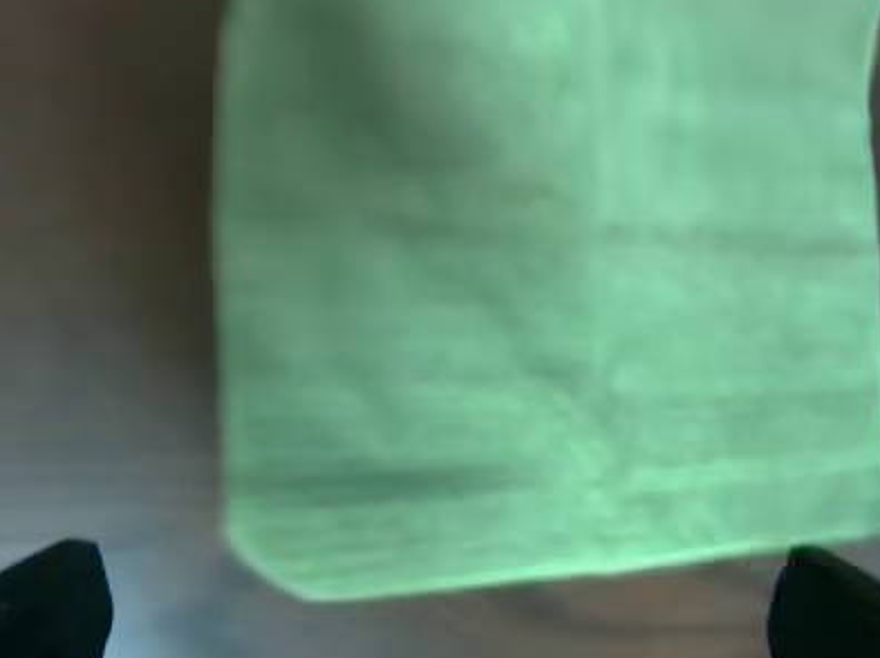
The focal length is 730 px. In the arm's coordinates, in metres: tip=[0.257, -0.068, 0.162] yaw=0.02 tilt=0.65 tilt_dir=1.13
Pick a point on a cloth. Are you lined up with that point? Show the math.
Cloth: at (545, 209)
Spot straight below the gripper: (275, 475)
Error right in the picture ≈ 0.104 m
Error up in the picture ≈ 0.104 m
Picture right, in the arm's axes = (cos(yaw), sin(yaw)) = (cos(0.02), sin(0.02)) = (1.000, 0.020)
Picture up, in the arm's axes = (-sin(yaw), cos(yaw)) = (-0.020, 1.000)
Move = error right · picture right + error up · picture up = 0.104 · (1.000, 0.020) + 0.104 · (-0.020, 1.000) = (0.102, 0.106) m
Target = tip + move = (0.257, -0.068) + (0.102, 0.106) = (0.359, 0.038) m
Distance to move = √(0.102² + 0.106²) = 0.147 m
Lined up (within 0.02 m)? 0.147 ≥ 0.02, so no
